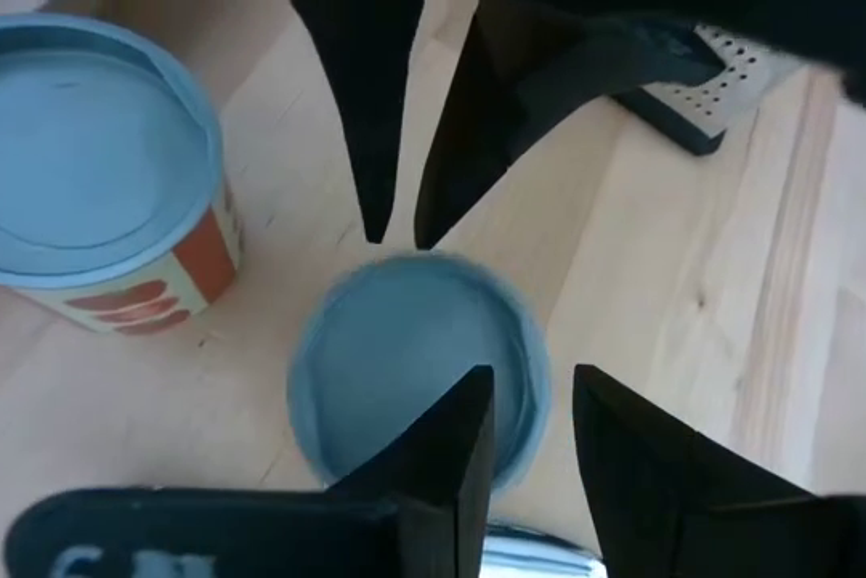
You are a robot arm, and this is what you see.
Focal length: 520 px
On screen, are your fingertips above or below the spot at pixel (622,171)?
below
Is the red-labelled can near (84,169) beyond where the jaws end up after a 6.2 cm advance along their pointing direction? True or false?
false
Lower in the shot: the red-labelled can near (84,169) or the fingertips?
the fingertips
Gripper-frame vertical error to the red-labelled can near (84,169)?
up 4.2 cm
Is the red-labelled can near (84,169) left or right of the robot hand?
left
